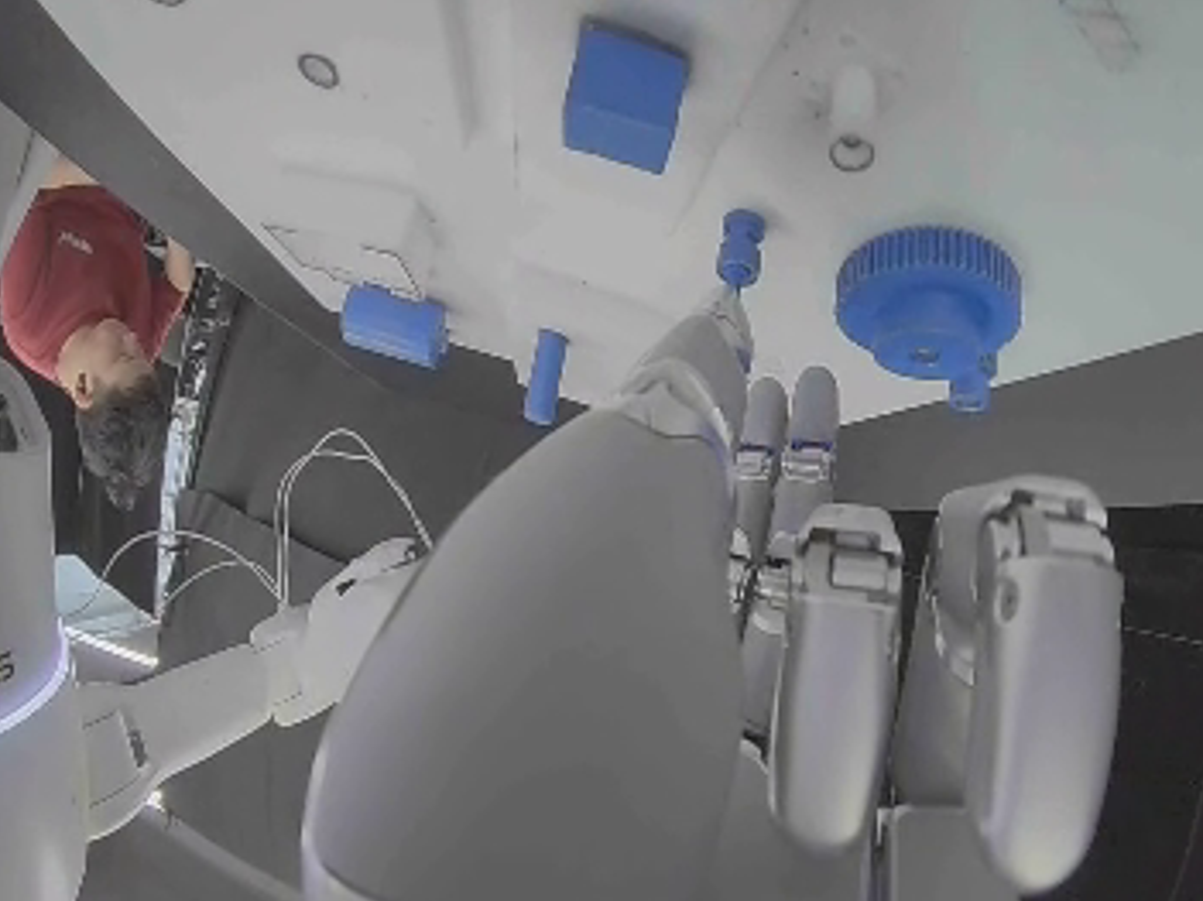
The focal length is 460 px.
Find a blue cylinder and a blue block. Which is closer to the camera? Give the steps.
Blue cylinder: pixel (382, 323), depth ~ 24.3 cm
Blue block: pixel (622, 104), depth ~ 7.7 cm
Depths: 7.7 < 24.3
Closer: blue block
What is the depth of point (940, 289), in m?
0.110
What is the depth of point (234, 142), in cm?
12.4
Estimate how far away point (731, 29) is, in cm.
7.1
